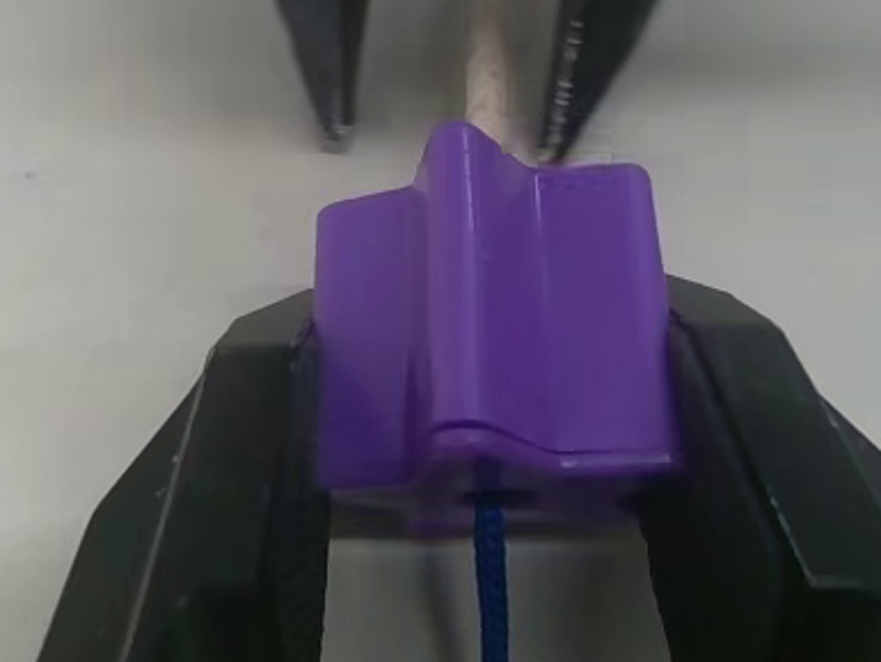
Tell me the distance from the viewpoint to the purple block. Reply in plain English.
Answer: As far as I can tell, the purple block is 7.4cm from the camera.
How wide does the hand have to open to take the purple block? Reply in plain English.
Answer: To fit around the purple block, the fingers should spread 3.1cm.
